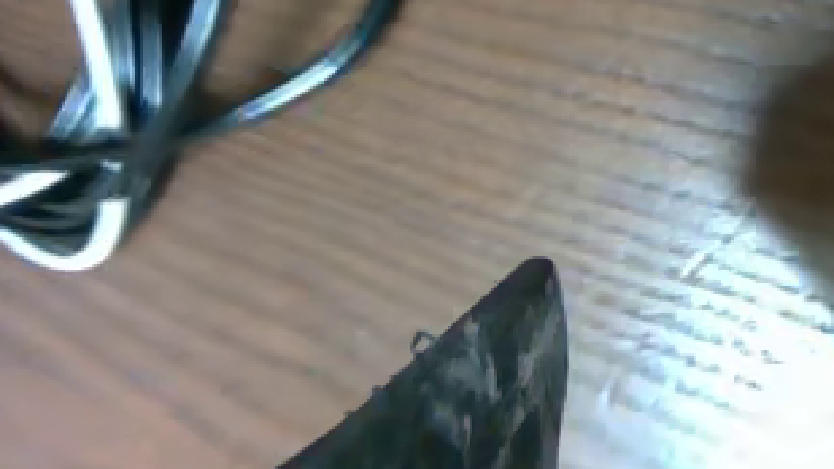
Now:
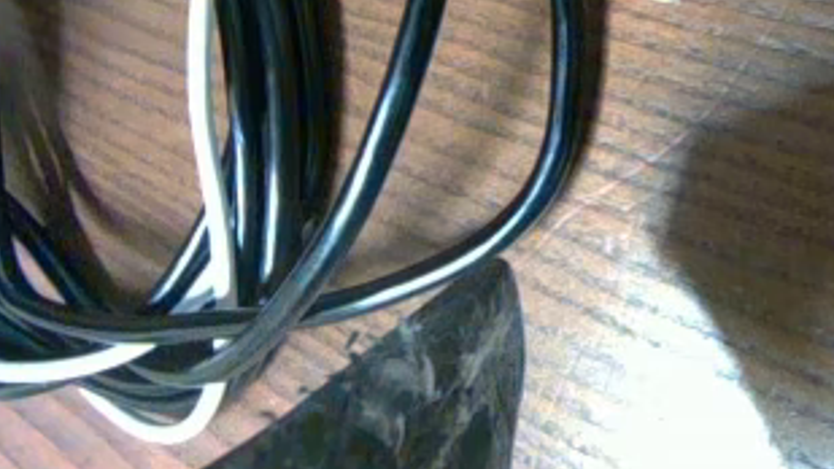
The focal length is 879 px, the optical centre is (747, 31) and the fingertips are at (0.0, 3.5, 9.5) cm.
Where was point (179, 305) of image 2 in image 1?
[73, 139]
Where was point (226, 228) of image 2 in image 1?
[113, 71]
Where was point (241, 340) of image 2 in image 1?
[131, 157]
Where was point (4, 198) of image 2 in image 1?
out of view
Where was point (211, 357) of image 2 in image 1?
[105, 176]
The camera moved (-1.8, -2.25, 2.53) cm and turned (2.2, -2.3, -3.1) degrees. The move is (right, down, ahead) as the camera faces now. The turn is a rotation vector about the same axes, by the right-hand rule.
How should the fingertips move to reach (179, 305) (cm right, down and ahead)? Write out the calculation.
In image 1: (73, 139)
Lens distortion: small
Without the rotation = (73, 139) rotated by (-2.2, 2.3, 3.1) degrees = (119, 135)
Disparity in y = 135 - 305 = -170 px
Pixels from centre = 135 - 31 = 104 px
Depth = (focal length · move down - pixels from centre · move ahead) / disparity = (879 · (-2.25) - 104 · 2.53) / (-170) = (-1977.75 - 263.12) / (-170) = -2240.87 / (-170) = 13.2 cm
Right of the camera = (x - centre x) · depth / focal length = (179 - 747) · 13.2 / 879 = -8.5 cm
Down from the camera = (y - centre y) · depth / focal length = (305 - 31) · 13.2 / 879 = 4.1 cm
Offset = (right, down, depth) - fingertips = (-8.5, 4.1, 13.2) - (0.0, 3.5, 9.5) = (-8.5, 0.6, 3.7) cm
Is that point where the fingertips would close? no
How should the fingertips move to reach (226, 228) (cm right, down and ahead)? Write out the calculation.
In image 1: (113, 71)
Lens distortion: small
Without the rotation = (113, 71) rotated by (-2.2, 2.3, 3.1) degrees = (162, 71)
Disparity in y = 71 - 228 = -157 px
Pixels from centre = 71 - 31 = 40 px
Depth = (focal length · move down - pixels from centre · move ahead) / disparity = (879 · (-2.25) - 40 · 2.53) / (-157) = (-1977.75 - 101.2) / (-157) = -2078.95 / (-157) = 13.2 cm
Right of the camera = (x - centre x) · depth / focal length = (226 - 747) · 13.2 / 879 = -7.8 cm
Down from the camera = (y - centre y) · depth / focal length = (228 - 31) · 13.2 / 879 = 3.0 cm
Offset = (right, down, depth) - fingertips = (-7.8, 3.0, 13.2) - (0.0, 3.5, 9.5) = (-7.8, -0.5, 3.7) cm
Is that point where the fingertips would close? no
